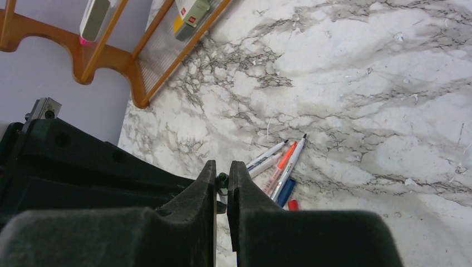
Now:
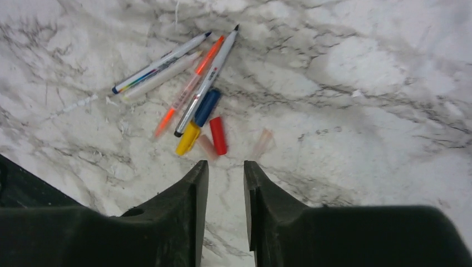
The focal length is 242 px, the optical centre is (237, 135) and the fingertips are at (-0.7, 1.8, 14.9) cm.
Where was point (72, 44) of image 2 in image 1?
[209, 151]
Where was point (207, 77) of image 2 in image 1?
[285, 169]
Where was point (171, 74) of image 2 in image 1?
[263, 168]
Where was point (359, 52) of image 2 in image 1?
[403, 147]
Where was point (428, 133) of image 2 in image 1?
out of view
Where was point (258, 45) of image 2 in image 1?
[321, 147]
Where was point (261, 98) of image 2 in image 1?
[326, 185]
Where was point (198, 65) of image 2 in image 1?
[280, 162]
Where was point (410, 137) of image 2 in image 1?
out of view
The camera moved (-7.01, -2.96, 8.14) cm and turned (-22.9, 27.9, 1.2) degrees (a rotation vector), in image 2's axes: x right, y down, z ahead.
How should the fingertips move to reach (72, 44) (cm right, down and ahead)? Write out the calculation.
In image 1: (209, 151)
Lens distortion: small, but the shift is too small to rely on once the turn is undone
Estimated depth ≈ 28.4 cm
Right of the camera ≈ -19.7 cm
Down from the camera ≈ -10.8 cm
Offset = (right, down, depth) - fingertips = (-19.7, -10.8, 28.4) - (-0.7, 1.8, 14.9) = (-19.0, -12.6, 13.5) cm
Between the fingers? no
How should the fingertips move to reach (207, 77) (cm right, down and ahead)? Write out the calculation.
In image 1: (285, 169)
Lens distortion: small
Without the rotation = (285, 169) rotated by (22.9, -27.9, -1.2) degrees = (162, 68)
Disparity in x = 162 - 207 = -45 px
Pixels from centre = 162 - 237 = -75 px
Depth = (focal length · move right - pixels from centre · move ahead) / disparity = (242 · (-7.01) - (-75) · 8.14) / (-45) = (-1696.42 - (-610.5)) / (-45) = -1085.92 / (-45) = 24.1 cm
Right of the camera = (x - centre x) · depth / focal length = (207 - 237) · 24.1 / 242 = -3.0 cm
Down from the camera = (y - centre y) · depth / focal length = (77 - 135) · 24.1 / 242 = -5.8 cm
Offset = (right, down, depth) - fingertips = (-3.0, -5.8, 24.1) - (-0.7, 1.8, 14.9) = (-2.3, -7.6, 9.2) cm
Between the fingers? no
